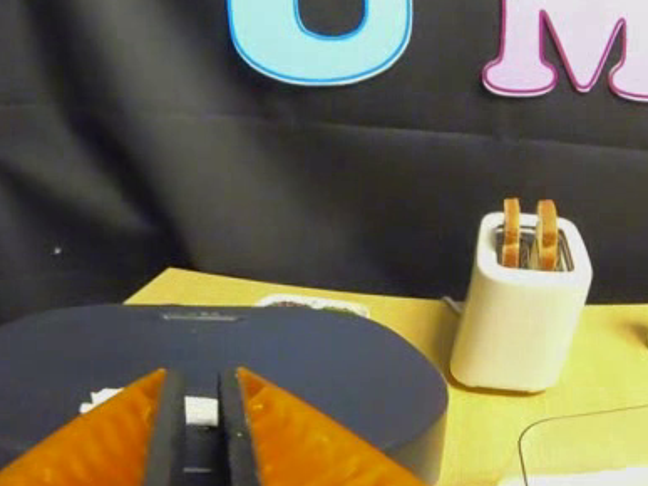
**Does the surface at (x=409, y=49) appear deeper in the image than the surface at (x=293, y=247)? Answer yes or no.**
no

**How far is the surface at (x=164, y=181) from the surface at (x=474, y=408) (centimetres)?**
about 59 centimeters

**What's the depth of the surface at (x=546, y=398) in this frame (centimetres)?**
about 56 centimeters

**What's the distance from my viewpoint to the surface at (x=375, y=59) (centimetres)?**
about 74 centimeters

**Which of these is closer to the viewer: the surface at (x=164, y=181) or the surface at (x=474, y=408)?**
the surface at (x=474, y=408)

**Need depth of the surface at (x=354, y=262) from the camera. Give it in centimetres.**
about 85 centimeters

